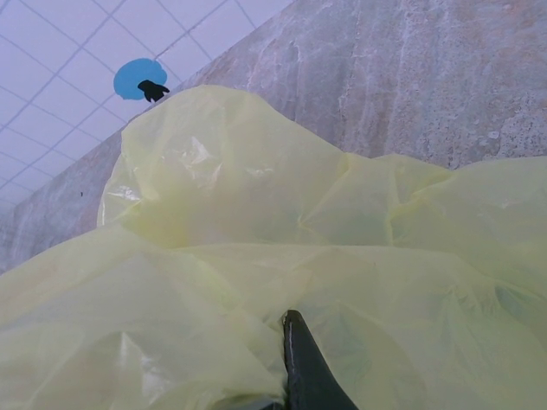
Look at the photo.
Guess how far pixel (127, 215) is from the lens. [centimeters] 19.2 centimeters.
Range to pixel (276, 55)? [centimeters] 38.1 centimeters.
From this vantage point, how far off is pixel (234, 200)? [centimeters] 20.2 centimeters.
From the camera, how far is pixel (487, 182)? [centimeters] 19.9 centimeters.
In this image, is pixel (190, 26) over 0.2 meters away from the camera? Yes.
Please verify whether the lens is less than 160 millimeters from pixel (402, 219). No.
